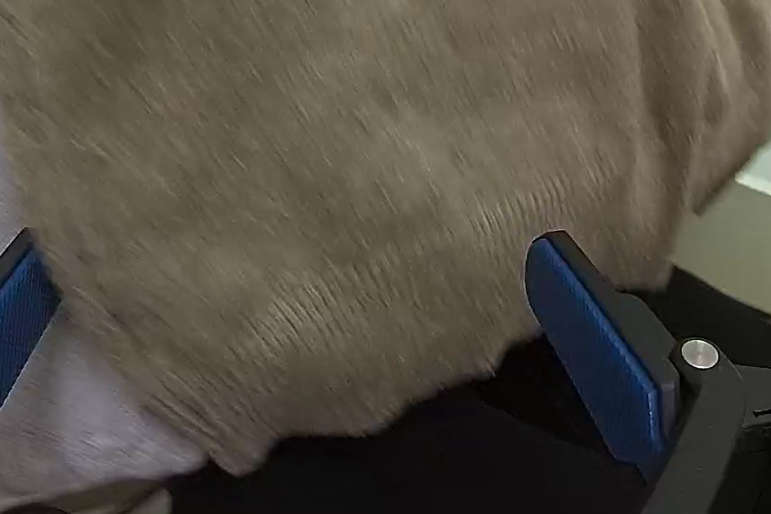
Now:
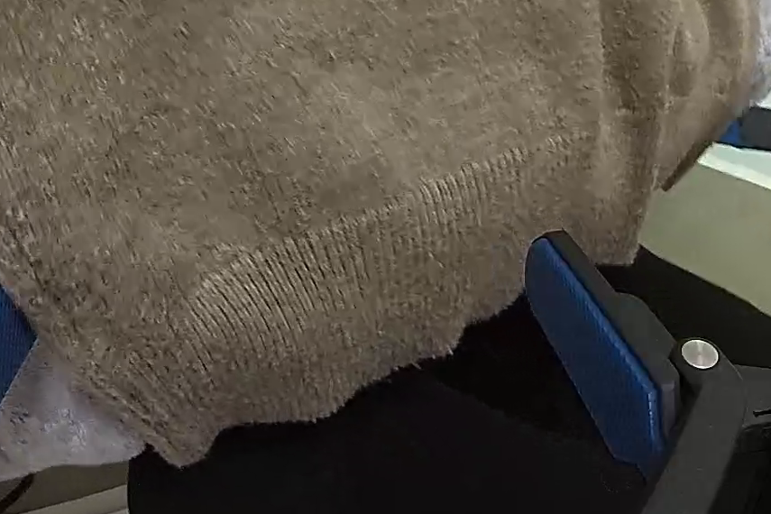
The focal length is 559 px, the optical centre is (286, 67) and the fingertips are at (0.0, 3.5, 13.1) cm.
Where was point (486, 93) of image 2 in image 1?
[532, 130]
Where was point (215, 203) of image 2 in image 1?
[282, 235]
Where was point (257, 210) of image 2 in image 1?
[321, 241]
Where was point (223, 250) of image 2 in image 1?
[288, 278]
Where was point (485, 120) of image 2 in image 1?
[531, 155]
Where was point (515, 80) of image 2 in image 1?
[560, 118]
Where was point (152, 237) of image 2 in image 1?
[220, 268]
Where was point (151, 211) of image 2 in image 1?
[220, 244]
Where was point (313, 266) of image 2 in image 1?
[372, 293]
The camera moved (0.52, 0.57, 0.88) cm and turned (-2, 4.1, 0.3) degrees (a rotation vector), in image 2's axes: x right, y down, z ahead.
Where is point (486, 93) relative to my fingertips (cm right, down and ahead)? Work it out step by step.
Match in image 1: (532, 130)
Lens distortion: too large to triangulate
Depth by eye ≈ 13.8 cm
Right of the camera ≈ 5.2 cm
Down from the camera ≈ 0.7 cm
From the fingertips = (right, down, depth) − fingertips = (5.2, 0.7, 13.8) − (0.0, 3.5, 13.1) = (5.2, -2.8, 0.7) cm
Between the fingers? no
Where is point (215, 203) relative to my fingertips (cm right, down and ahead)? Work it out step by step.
Match in image 1: (282, 235)
Lens distortion: too large to triangulate
Depth by eye ≈ 11.7 cm
Right of the camera = (x − centre x) × depth ÷ focal length = (215 − 286) × 11.7 ÷ 559 = -1.5 cm
Down from the camera = (y − centre y) × depth ÷ focal length = (203 − 67) × 11.7 ÷ 559 = 2.8 cm
From the fingertips = (right, down, depth) − fingertips = (-1.5, 2.8, 11.7) − (0.0, 3.5, 13.1) = (-1.5, -0.7, -1.4) cm
Between the fingers? yes
